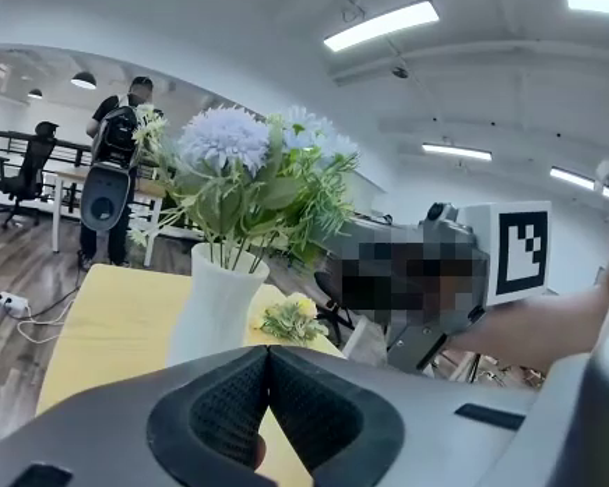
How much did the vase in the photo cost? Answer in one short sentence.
The photo doesn't show what the vase cost, so I can't tell.
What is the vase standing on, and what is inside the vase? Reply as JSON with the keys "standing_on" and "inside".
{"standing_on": "yellow table", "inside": "flowers"}
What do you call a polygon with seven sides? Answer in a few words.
A heptagon
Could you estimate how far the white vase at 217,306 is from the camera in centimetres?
around 18.4 cm
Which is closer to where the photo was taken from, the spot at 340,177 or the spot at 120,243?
the spot at 340,177
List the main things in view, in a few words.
Vase, flowers, tables, person with backpack, office chair, ceiling lights, gripper, black-and-white marker
